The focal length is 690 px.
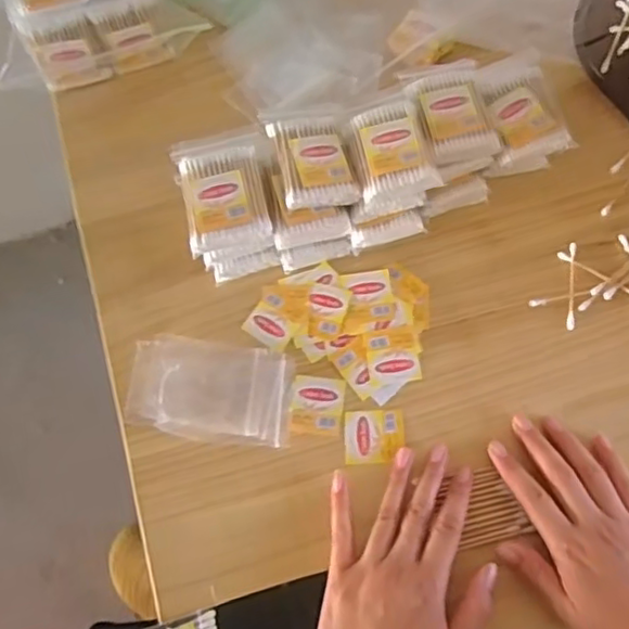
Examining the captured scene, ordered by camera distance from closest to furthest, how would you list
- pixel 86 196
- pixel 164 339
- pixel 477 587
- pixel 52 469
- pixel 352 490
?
pixel 477 587, pixel 352 490, pixel 164 339, pixel 86 196, pixel 52 469

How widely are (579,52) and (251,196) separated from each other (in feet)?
1.054

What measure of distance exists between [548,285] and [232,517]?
0.964 ft

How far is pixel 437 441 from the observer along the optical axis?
1.626ft

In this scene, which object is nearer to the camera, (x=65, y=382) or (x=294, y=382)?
(x=294, y=382)

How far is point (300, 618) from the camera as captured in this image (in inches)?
18.18

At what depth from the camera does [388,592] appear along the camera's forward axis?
1.431 ft

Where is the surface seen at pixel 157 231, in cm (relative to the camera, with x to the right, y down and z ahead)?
(-12.3, -6.6, 56.1)

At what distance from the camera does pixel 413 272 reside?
543 mm

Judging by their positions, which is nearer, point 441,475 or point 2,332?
point 441,475

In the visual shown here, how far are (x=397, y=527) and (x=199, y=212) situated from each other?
261 millimetres

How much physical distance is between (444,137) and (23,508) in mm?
815

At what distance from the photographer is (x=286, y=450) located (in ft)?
1.645

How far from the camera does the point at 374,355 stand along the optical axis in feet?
1.711

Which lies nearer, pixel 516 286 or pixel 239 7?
pixel 516 286

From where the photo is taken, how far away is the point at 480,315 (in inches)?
20.71

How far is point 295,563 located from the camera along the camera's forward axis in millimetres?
474

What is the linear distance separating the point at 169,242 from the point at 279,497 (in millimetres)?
218

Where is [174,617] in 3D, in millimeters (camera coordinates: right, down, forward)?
(-94, 206, 474)

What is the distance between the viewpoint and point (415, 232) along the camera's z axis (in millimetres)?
532

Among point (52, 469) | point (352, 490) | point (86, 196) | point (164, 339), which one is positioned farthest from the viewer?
point (52, 469)

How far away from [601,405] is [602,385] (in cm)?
1.5

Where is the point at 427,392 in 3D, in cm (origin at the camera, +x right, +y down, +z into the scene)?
(8.5, 5.8, 50.9)
